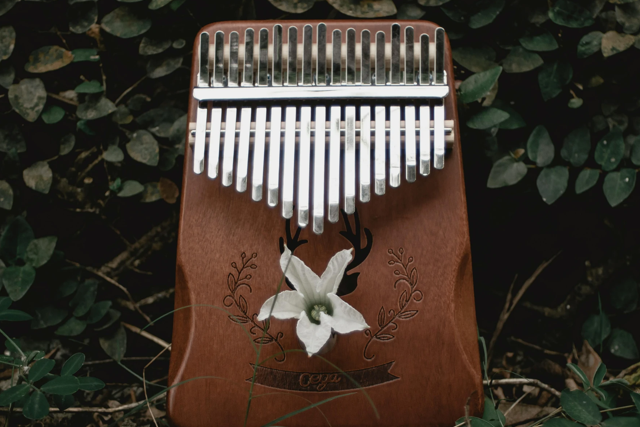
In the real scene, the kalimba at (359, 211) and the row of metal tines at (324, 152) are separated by 3.3 cm, point to point.
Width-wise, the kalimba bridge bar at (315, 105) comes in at 11.5 cm.
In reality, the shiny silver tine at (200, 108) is 0.5 cm wide.
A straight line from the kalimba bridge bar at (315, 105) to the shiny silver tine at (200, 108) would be 5.2 cm long.
